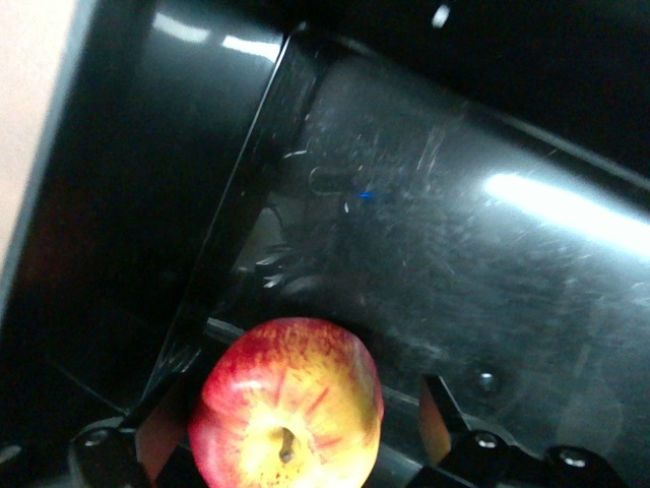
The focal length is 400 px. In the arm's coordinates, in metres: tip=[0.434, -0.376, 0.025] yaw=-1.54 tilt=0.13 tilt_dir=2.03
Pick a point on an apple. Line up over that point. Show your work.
Apple: at (287, 414)
Going straight down, the gripper lands at: (303, 397)
Error right in the image: about 0.001 m
Error up in the image: about 0.013 m (as if seen from straight overhead; perspective puts the point's pixel below the landing spot)
Image right, in the arm's axes = (cos(yaw), sin(yaw)) = (cos(-1.54), sin(-1.54)) = (0.031, -1.000)
Image up, in the arm's axes = (-sin(yaw), cos(yaw)) = (1.000, 0.031)
Move = error right * image right + error up * image up = 0.001 * (0.031, -1.000) + 0.013 * (1.000, 0.031) = (0.013, -0.001) m
New position = tip + move = (0.434, -0.376) + (0.013, -0.001) = (0.447, -0.377) m
Length of the move = sqrt(0.013^2 + (-0.001)^2) = 0.013 m
Already lined up (within 0.02 m)? 0.013 < 0.02, so yes
